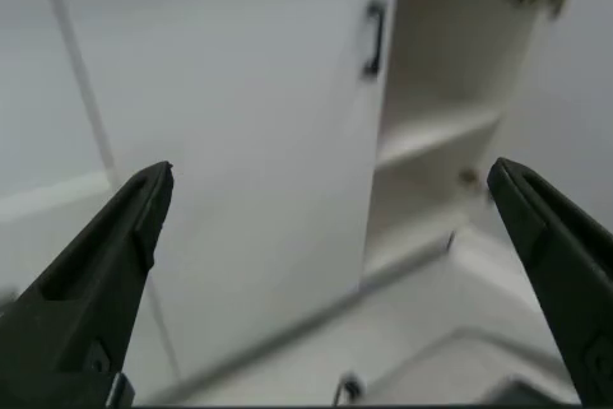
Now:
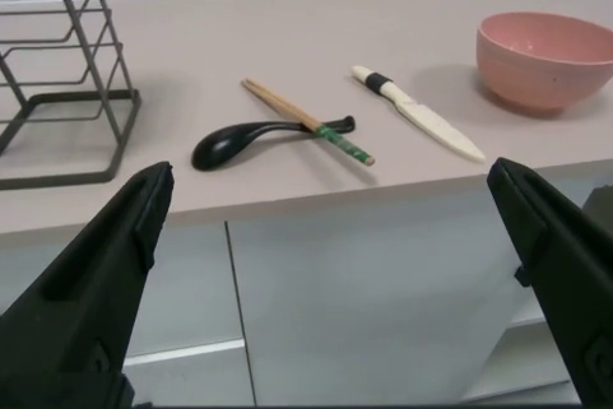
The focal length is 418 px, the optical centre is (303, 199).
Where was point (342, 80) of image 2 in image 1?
out of view
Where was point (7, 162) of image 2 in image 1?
out of view
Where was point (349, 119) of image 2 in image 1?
out of view
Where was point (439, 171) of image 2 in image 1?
out of view
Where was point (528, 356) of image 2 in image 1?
[411, 228]
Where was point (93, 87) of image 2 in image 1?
out of view
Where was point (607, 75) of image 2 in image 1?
out of view
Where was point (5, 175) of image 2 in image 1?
out of view
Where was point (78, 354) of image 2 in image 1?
on the gripper
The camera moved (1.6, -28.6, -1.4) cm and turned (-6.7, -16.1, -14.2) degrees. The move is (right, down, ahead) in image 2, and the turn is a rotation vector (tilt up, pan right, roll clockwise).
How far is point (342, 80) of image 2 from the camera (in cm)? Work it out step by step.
Match in image 1: out of view, so can't triangulate
Depth by eye ≈ 49.9 cm
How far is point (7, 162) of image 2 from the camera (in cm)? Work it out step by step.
Match in image 1: out of view, so can't triangulate
Depth by eye ≈ 37.3 cm
